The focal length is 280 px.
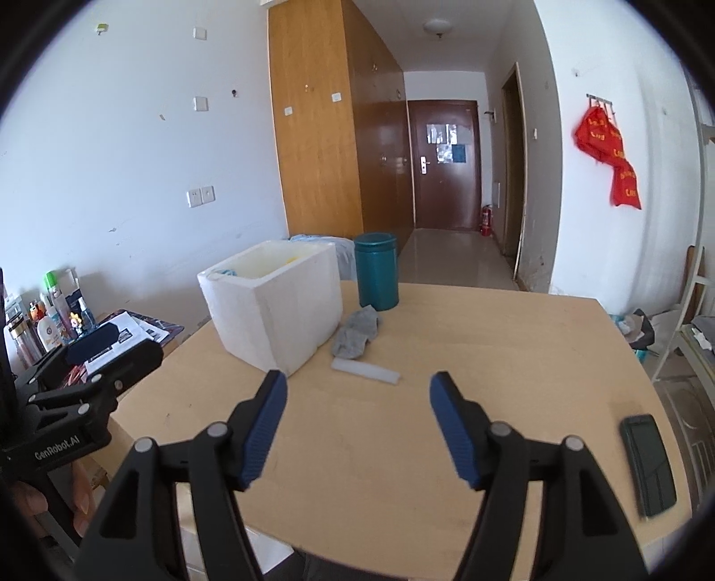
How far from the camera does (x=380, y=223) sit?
2.24m

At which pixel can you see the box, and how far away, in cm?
[273,303], 35.2 cm

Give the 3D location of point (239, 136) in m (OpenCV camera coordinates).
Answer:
(-0.714, -1.007, 1.311)

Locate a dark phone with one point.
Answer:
(648,465)

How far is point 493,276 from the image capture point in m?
2.42

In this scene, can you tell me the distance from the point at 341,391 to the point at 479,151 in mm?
4116

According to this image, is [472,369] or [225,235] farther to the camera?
[225,235]

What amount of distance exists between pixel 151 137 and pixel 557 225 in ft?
7.26

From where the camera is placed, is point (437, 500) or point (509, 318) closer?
point (437, 500)

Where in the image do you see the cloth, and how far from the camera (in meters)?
[358, 334], 0.454 meters

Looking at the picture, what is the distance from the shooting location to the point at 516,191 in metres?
2.39

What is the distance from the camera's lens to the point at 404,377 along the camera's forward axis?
0.39m

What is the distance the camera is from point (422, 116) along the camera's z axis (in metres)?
3.25

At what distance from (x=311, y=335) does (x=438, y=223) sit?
4000mm

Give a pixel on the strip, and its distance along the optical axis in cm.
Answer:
(363, 369), 40.4 cm

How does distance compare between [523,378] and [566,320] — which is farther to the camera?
[566,320]

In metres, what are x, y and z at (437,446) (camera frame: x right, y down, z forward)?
(0.092, 0.164, 0.279)

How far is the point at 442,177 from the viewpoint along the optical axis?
3.63 metres

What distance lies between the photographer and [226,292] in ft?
1.20

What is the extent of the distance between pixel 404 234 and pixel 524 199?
1.61 meters

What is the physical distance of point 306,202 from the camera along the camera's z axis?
1.83m
